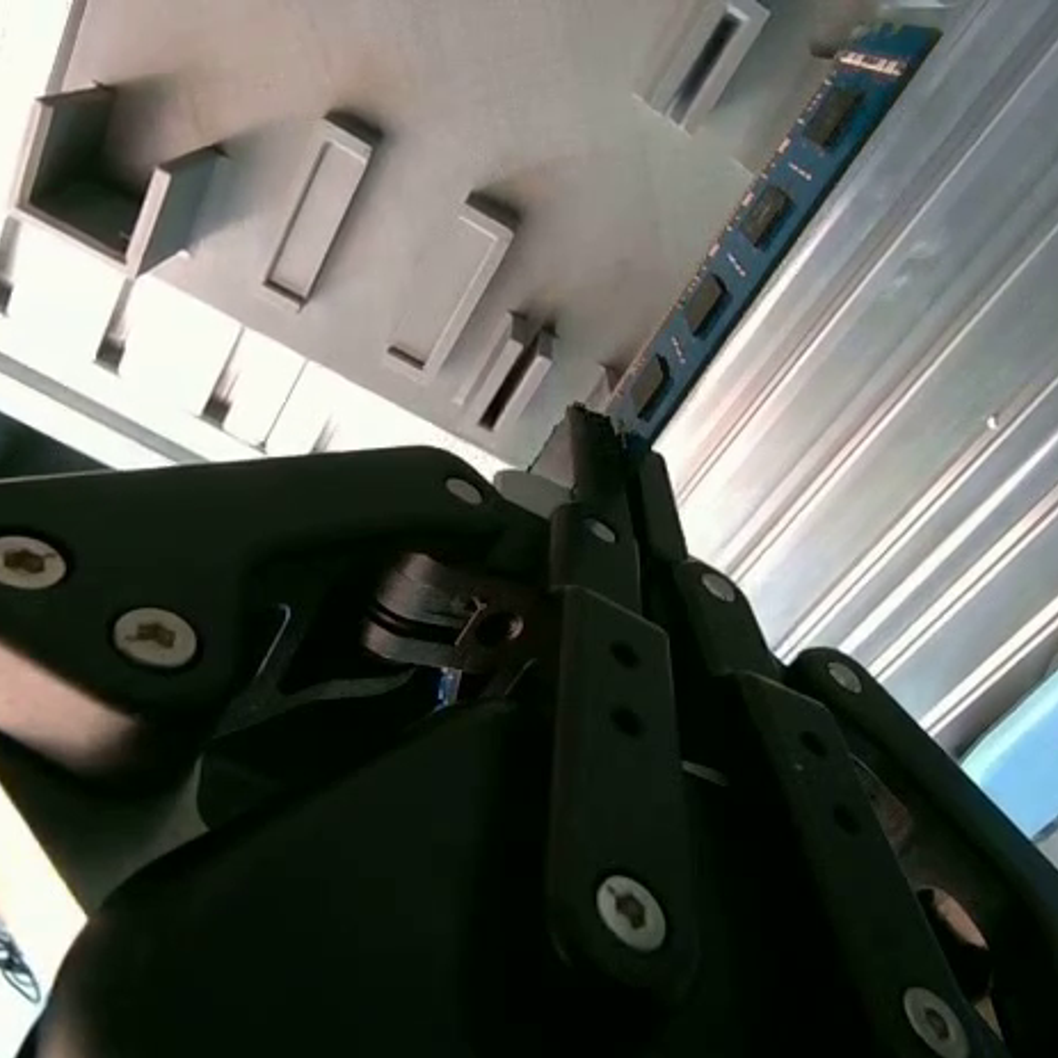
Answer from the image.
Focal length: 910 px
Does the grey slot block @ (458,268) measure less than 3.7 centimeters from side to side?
Yes

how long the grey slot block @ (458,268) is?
5.7 centimeters.

